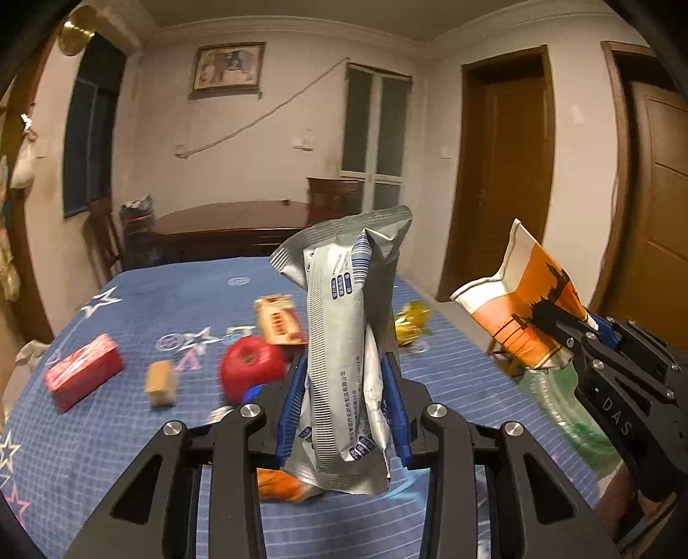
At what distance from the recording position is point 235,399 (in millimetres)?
231

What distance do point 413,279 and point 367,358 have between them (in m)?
2.52

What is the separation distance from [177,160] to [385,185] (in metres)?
1.83

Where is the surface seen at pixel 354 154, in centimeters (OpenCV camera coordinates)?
(8.5, -119.4, 204.6)

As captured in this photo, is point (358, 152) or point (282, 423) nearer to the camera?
point (282, 423)

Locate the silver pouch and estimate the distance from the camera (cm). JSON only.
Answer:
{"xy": [348, 344], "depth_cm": 10.0}

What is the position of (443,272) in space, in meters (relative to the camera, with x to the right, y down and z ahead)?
(0.814, -0.165, 2.049)

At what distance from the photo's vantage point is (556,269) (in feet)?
0.38

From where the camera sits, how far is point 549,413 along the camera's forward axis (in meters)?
0.27

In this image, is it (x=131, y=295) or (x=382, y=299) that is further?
(x=131, y=295)

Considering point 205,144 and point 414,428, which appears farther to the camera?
point 205,144

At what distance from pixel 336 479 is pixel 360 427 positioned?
0.03m

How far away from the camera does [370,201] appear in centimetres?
228.8

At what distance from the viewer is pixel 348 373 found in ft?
0.32

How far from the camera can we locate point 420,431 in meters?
0.07

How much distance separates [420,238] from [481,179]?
0.82 m

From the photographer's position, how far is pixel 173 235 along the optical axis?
88.4 cm

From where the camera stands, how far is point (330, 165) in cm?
199.8
